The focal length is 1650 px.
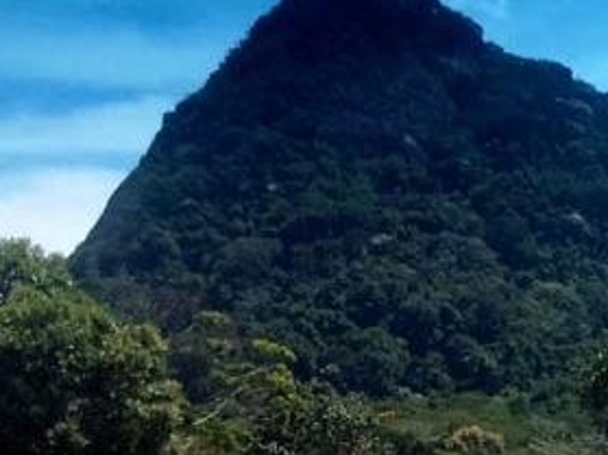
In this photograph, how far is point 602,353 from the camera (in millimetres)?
33098

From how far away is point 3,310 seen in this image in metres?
27.0

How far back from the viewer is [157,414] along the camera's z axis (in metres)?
27.4

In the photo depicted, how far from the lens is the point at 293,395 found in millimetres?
58792

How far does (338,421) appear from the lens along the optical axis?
55812 millimetres

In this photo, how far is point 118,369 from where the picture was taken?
27.0 metres

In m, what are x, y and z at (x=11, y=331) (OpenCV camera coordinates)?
(-4.60, 1.67, 26.39)

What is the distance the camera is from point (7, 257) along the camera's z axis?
3236 centimetres

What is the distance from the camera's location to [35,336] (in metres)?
26.5

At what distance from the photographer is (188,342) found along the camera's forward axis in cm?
6384
